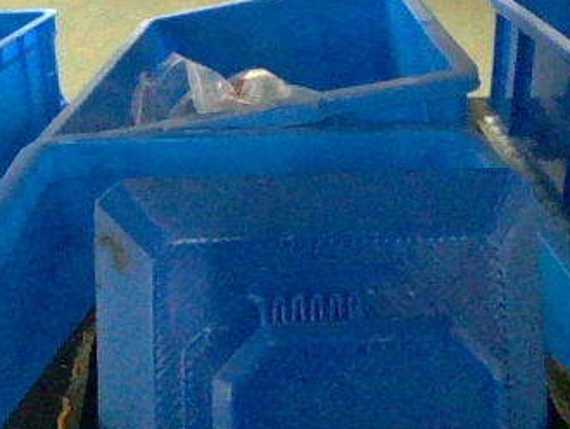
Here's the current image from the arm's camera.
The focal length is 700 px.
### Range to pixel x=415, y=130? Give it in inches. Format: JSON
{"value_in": 20.8}

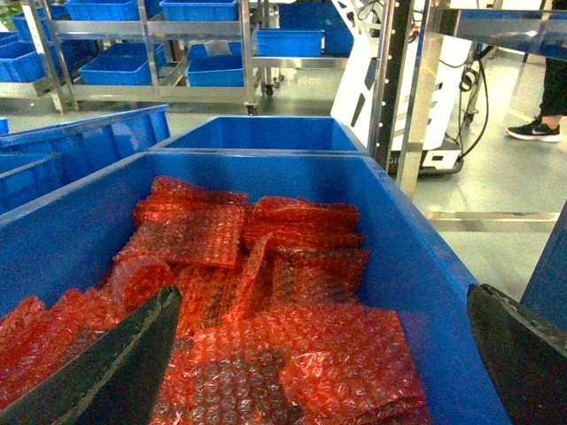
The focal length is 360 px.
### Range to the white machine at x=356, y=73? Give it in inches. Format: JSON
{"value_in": 61.1}

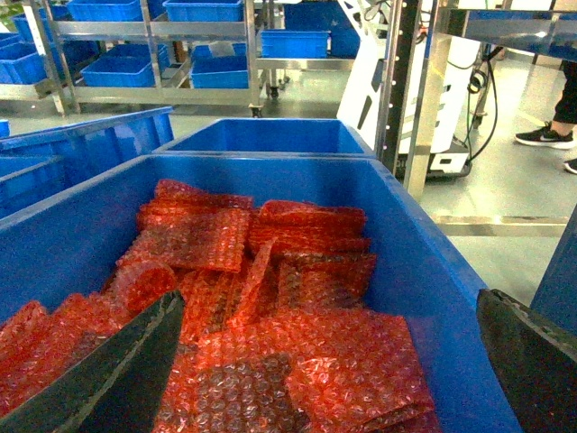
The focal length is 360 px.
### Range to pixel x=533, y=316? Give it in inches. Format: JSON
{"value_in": 3.4}

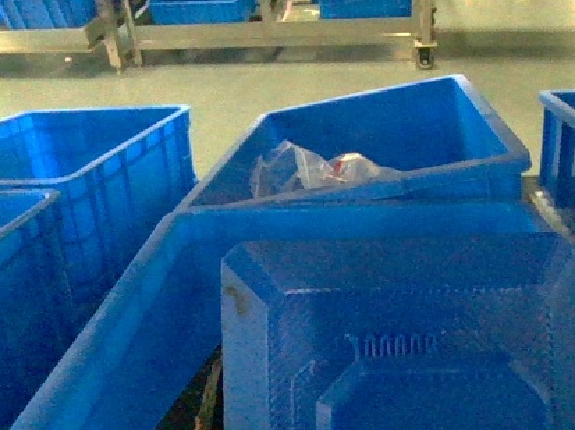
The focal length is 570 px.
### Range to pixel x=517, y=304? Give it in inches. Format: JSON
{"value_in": 2.5}

